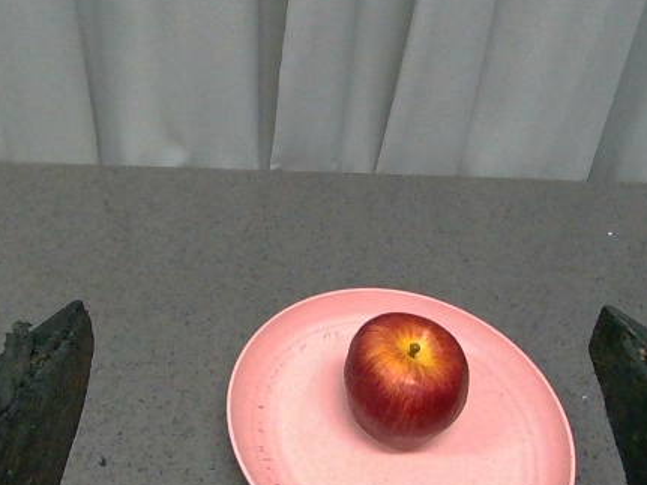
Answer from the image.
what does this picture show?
a red apple with a yellow patch around its stem sits on a pink plate on a gray speckled surface, with dark gripper fingers at the sides.
What is the Euclidean distance between pixel (421, 248) and pixel (66, 236), in mm?
345 mm
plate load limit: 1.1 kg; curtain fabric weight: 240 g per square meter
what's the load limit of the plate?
1.1 kg
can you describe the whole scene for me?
a round pink plate holding a single red and yellow fruit rests on a speckled gray surface. behind it hangs a pale gray curtain with soft folds. two dark, rough-looking gripper fingers poke in from the left and right edges.
Estimate depth: the apple at (406, 377). [mm]
368 mm
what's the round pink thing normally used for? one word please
serving
How far back from the lens is pixel (439, 263), in mm?
587 mm
